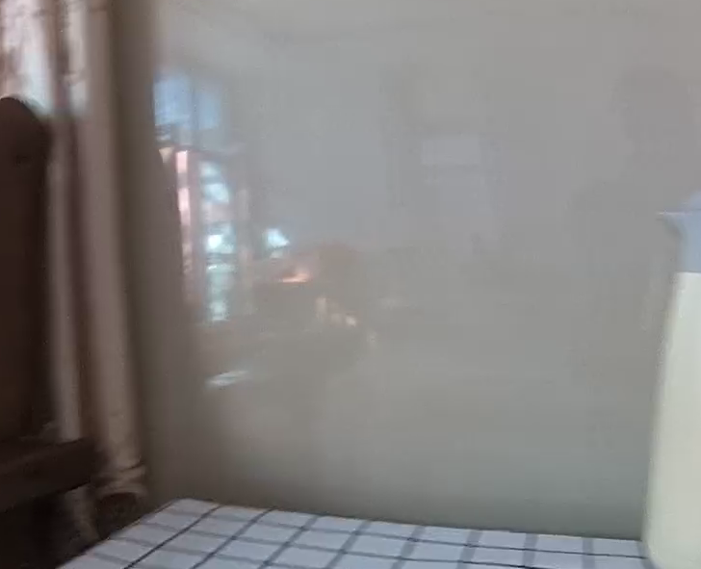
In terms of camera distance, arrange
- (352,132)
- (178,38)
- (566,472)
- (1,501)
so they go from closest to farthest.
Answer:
(1,501) < (566,472) < (352,132) < (178,38)

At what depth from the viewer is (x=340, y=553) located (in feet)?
1.729

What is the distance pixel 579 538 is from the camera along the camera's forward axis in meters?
0.545

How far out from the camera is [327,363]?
0.656m

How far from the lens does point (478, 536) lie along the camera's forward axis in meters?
0.556

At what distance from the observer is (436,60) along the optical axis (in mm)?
626

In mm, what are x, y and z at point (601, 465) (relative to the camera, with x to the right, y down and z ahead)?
(219, 146, 582)

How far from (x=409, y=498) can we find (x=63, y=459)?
0.319m

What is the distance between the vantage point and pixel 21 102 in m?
0.637

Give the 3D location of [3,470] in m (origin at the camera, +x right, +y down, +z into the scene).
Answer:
(-0.279, 0.143, 0.517)

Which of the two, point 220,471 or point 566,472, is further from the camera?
point 220,471

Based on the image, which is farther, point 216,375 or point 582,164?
point 216,375

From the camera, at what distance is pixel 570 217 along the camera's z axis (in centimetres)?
59.4

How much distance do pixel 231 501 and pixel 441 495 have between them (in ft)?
0.694

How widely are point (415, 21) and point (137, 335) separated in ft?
1.360

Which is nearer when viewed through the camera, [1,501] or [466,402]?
[1,501]

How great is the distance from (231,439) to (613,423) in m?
0.361

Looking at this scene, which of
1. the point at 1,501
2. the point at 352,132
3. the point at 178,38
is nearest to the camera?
the point at 1,501

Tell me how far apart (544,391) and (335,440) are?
19.7 centimetres

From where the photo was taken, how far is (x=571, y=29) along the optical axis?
0.591 m

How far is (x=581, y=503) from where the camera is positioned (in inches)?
23.04

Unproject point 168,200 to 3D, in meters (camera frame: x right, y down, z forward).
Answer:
(-0.178, -0.087, 0.704)

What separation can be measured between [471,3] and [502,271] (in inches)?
9.65
